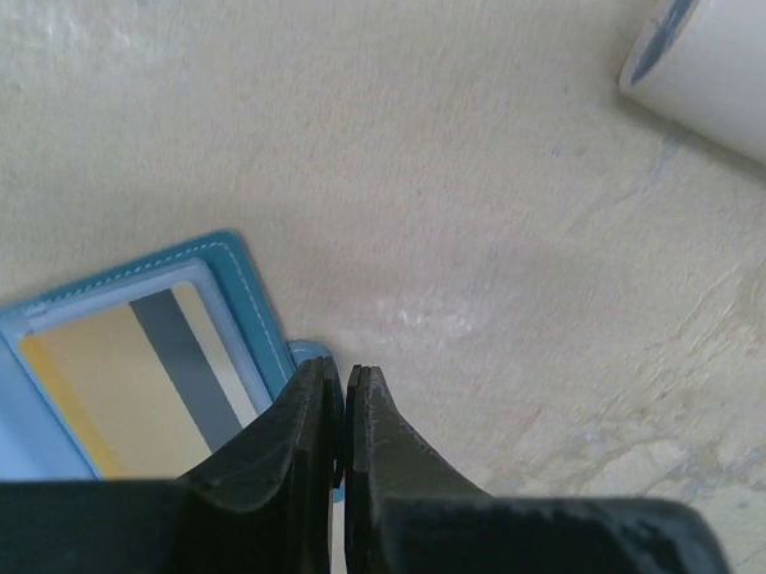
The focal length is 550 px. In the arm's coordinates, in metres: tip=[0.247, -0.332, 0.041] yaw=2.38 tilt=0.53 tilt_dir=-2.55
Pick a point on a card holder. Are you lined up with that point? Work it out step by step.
Card holder: pixel (96, 382)
Going straight down, the gripper lands at: (338, 329)
Offset right in the image ≈ -0.075 m
Offset up in the image ≈ -0.013 m
Image right, in the arm's axes = (cos(yaw), sin(yaw)) = (cos(2.38), sin(2.38)) = (-0.724, 0.690)
Image up, in the arm's axes = (-sin(yaw), cos(yaw)) = (-0.690, -0.724)
Move = offset right · image right + offset up · image up = -0.075 · (-0.724, 0.690) + (-0.013) · (-0.690, -0.724) = (0.063, -0.042) m
New position = tip + move = (0.247, -0.332) + (0.063, -0.042) = (0.310, -0.374) m
Distance to move = √(0.063² + (-0.042)²) = 0.076 m
Lined up (within 0.02 m)? 0.076 ≥ 0.02, so no
